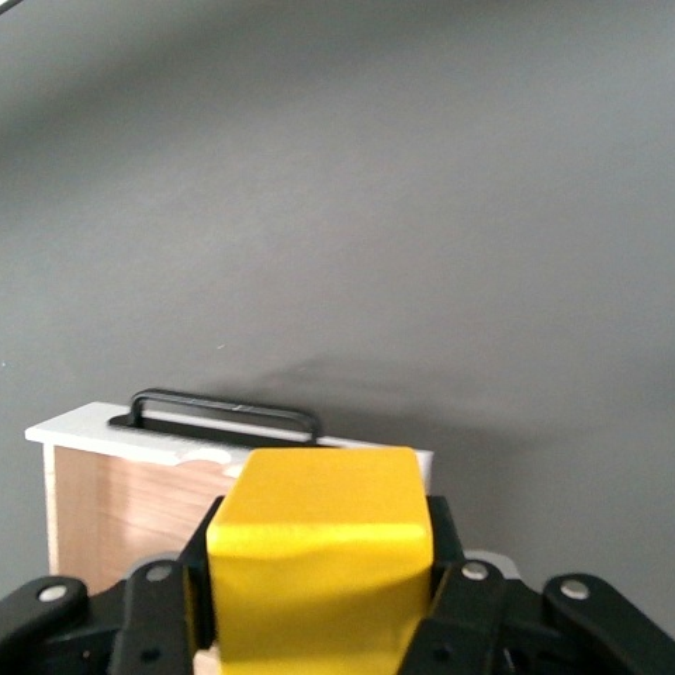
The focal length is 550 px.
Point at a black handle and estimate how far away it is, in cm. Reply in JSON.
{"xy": [305, 421], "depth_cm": 42.8}
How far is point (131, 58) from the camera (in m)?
0.525
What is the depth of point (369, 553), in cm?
11.1
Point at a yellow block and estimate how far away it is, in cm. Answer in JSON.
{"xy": [321, 535], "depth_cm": 11.2}
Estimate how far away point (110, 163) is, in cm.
55.4
